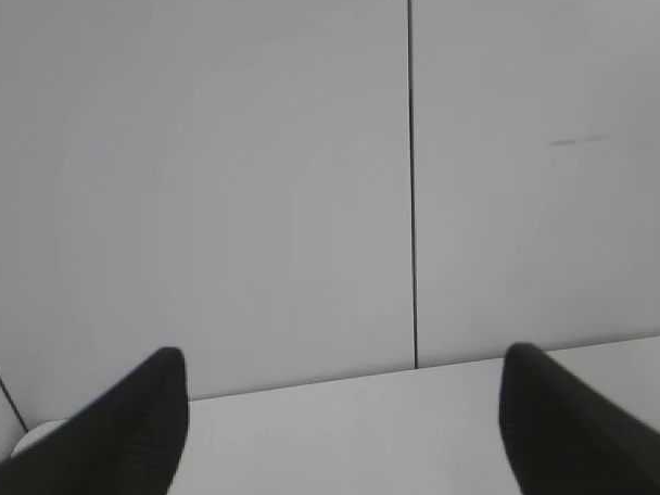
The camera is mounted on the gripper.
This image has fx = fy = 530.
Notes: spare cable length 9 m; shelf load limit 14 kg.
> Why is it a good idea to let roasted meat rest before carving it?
Resting lets the juices settle back into the meat, so less runs out when it is cut.
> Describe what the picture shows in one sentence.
Two dark, blurry gripper fingers reach in from the bottom corners in front of a plain, pale grey surface divided by thin dark seams.
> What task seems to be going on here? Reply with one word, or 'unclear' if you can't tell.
Unclear
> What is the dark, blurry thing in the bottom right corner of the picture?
A gripper finger
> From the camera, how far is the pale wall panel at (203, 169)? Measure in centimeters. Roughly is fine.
43 cm
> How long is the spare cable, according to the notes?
The spare cable is 9 m long.
